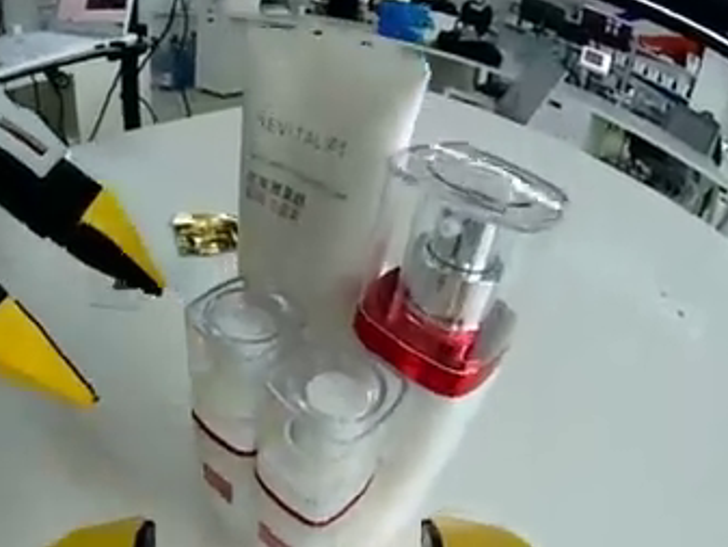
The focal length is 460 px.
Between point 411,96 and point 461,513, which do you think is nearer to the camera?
point 411,96

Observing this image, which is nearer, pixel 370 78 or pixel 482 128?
pixel 370 78

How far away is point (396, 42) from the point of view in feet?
7.958

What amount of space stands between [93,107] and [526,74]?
1.981 meters

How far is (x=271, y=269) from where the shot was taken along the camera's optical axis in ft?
0.451

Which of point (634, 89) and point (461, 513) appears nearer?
point (461, 513)

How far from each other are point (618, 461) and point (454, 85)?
2955 mm

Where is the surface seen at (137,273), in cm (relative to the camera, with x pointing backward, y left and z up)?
(-16.8, 9.0, 0.1)

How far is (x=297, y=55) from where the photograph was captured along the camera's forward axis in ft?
0.366

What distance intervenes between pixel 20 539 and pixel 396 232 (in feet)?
0.674

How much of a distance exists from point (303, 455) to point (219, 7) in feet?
12.622

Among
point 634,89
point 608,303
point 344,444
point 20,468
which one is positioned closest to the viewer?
point 344,444

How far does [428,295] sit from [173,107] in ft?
11.488

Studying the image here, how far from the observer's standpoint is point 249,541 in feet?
0.490

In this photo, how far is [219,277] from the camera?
0.322 meters

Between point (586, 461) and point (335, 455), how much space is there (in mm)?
216

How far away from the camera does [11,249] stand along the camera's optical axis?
1.011 ft

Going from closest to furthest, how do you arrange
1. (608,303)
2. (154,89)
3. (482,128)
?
(608,303)
(482,128)
(154,89)

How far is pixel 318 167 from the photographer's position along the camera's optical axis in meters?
0.117

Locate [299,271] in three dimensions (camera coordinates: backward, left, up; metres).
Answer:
(-0.131, 0.019, 0.001)

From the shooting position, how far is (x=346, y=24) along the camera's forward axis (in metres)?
3.085

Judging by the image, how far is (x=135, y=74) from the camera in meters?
0.722

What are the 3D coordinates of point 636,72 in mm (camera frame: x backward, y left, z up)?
(-3896, -2952, 2168)
